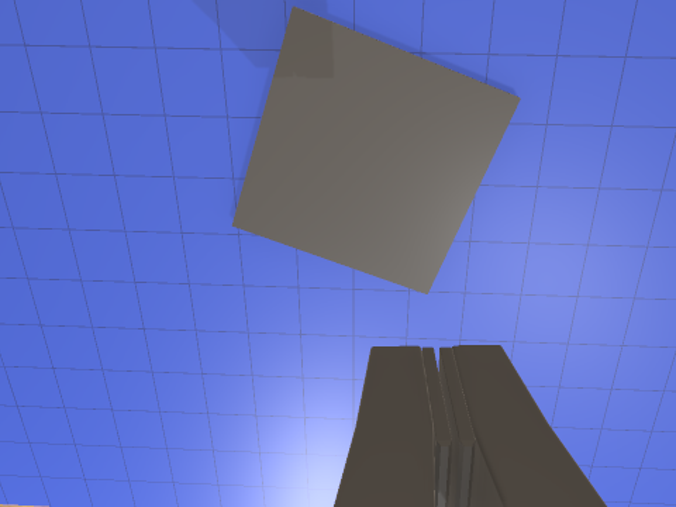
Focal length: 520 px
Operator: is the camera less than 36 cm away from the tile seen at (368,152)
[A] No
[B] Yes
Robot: [B]
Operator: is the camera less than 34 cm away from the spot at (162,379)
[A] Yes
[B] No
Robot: [A]
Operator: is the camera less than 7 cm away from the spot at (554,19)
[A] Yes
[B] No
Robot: [B]
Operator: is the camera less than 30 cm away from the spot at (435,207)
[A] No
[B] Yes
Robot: [B]
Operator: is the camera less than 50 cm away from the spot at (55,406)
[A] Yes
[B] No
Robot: [A]
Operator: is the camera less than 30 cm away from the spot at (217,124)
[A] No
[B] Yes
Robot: [B]
